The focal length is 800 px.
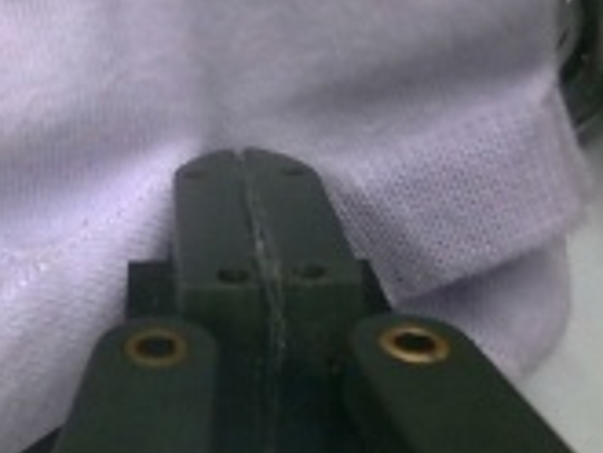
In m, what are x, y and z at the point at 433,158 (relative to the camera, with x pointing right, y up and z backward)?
(0.014, 0.008, -0.093)

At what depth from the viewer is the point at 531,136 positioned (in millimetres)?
92

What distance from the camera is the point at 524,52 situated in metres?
0.090

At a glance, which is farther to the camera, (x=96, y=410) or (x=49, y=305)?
(x=49, y=305)

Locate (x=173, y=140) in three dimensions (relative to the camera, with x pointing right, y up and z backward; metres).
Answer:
(-0.015, 0.010, -0.092)

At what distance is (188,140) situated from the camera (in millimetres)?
92

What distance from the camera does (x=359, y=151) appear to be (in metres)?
0.093

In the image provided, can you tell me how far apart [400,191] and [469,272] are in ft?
0.038

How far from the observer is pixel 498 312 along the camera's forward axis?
9.8cm

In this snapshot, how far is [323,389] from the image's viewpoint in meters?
0.072

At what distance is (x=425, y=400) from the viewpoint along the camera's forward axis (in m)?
0.060

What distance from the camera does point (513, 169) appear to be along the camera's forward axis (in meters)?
0.092

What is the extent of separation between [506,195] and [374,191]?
0.047 ft

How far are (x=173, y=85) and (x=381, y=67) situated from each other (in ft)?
0.076

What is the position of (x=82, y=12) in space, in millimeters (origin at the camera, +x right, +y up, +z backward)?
(-26, 25, -90)

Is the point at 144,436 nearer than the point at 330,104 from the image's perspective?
Yes

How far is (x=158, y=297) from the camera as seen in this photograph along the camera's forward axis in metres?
0.076

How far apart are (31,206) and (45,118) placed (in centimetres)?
1.1

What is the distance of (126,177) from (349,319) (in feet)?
0.112

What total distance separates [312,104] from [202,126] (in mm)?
13
